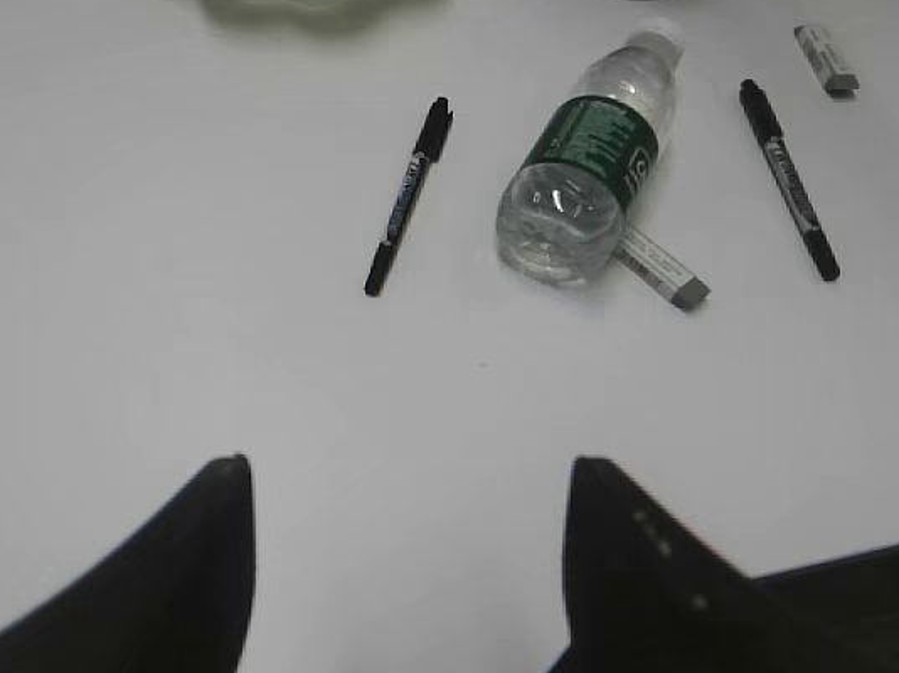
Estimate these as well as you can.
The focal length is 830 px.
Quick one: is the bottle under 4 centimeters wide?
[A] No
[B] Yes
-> [A]
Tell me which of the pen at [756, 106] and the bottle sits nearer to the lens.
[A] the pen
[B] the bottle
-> [B]
